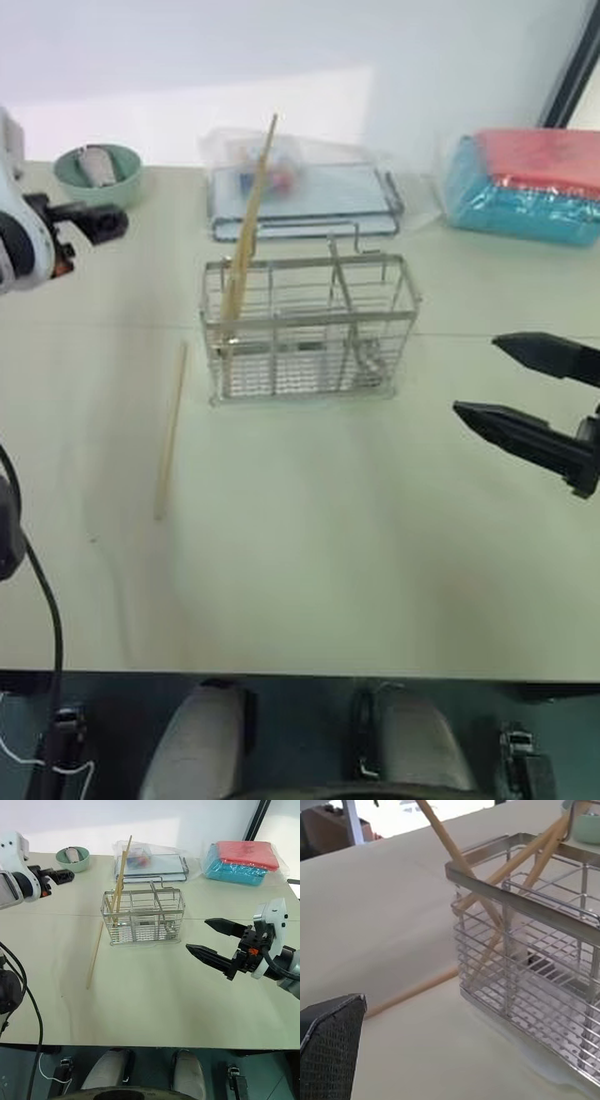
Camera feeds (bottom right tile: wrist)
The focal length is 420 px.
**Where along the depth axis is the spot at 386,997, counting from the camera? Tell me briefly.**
The range from the camera to the spot at 386,997 is 41.5 cm.

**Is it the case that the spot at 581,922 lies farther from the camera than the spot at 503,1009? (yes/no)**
no

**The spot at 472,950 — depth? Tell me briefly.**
Measured from the camera, the spot at 472,950 is 36.0 cm away.

